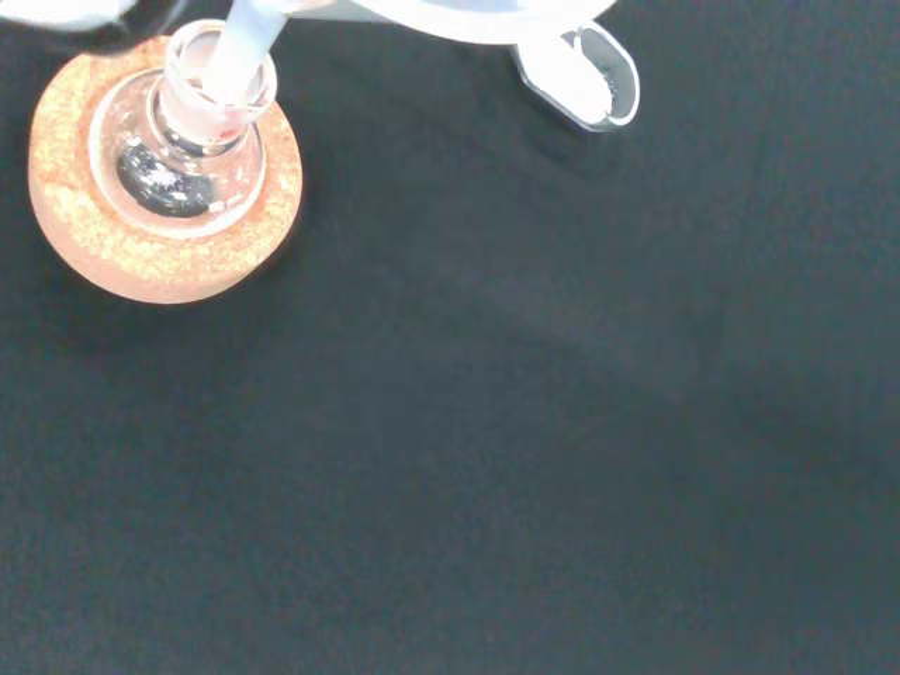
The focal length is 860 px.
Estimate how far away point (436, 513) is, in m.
0.314
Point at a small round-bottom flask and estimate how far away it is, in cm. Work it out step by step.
Position in the image: (166, 189)
Opposite edges: (36, 208), (292, 132)
Apparent size = √((292 - 36)² + (208 - 132)²) = 267 px
Actual size ≈ 8.0 cm
Depth = focal length · actual size / apparent size = 860 · 8.0 / 267 = 25.8 cm
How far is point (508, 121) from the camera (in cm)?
35.4
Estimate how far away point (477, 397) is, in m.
0.329
